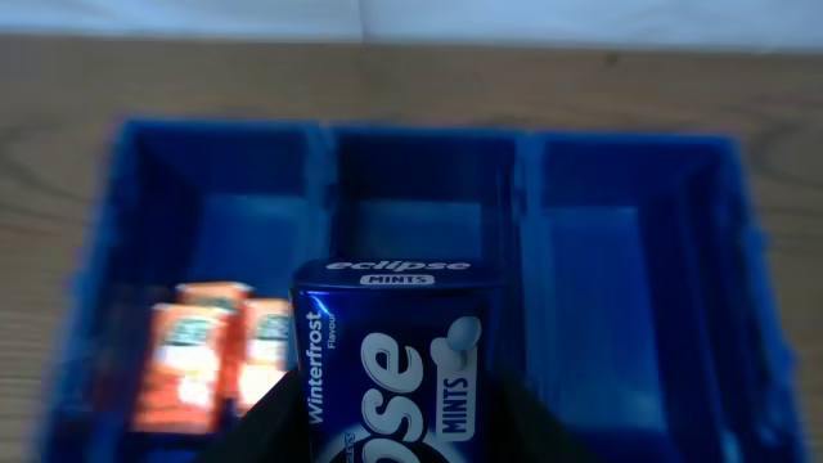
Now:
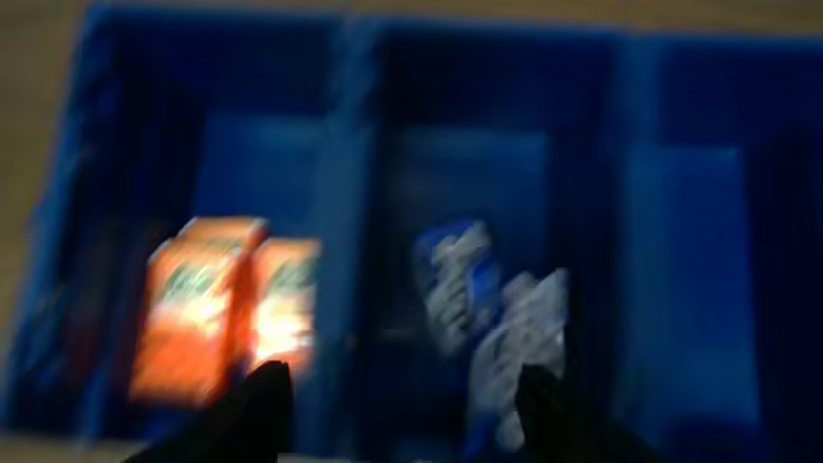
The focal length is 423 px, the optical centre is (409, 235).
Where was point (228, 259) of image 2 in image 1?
[216, 316]
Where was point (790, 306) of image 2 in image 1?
[674, 331]
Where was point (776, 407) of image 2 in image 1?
[673, 415]
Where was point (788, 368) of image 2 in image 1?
[677, 381]
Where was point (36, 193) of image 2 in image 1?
[50, 265]
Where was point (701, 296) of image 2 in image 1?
[613, 328]
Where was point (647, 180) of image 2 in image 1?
[539, 238]
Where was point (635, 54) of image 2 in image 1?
[527, 147]
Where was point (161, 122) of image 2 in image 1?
[167, 205]
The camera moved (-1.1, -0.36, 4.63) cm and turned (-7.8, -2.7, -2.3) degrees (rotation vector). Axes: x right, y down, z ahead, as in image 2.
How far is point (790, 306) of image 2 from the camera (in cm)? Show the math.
In image 1: (674, 331)
Lens distortion: small
Without the rotation = (674, 331) rotated by (7.8, 2.7, 2.3) degrees = (693, 285)
Parallax in x = 693 − 790 = -97 px
Pixels from centre = 693 − 409 = 284 px
Depth = (focal length × move right − pixels from centre × move ahead) ÷ parallax = (423 × (-1.1) − 284 × 4.63) ÷ (-97) = (-465.3 − 1314.92) ÷ (-97) = -1780.22 ÷ (-97) = 18.4 cm
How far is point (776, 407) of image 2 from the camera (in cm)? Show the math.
In image 1: (673, 415)
Lens distortion: small
Without the rotation = (673, 415) rotated by (7.8, 2.7, 2.3) degrees = (681, 365)
Parallax in x = 681 − 776 = -95 px
Pixels from centre = 681 − 409 = 272 px
Depth = (focal length × move right − pixels from centre × move ahead) ÷ parallax = (423 × (-1.1) − 272 × 4.63) ÷ (-95) = (-465.3 − 1259.36) ÷ (-95) = -1724.66 ÷ (-95) = 18.2 cm
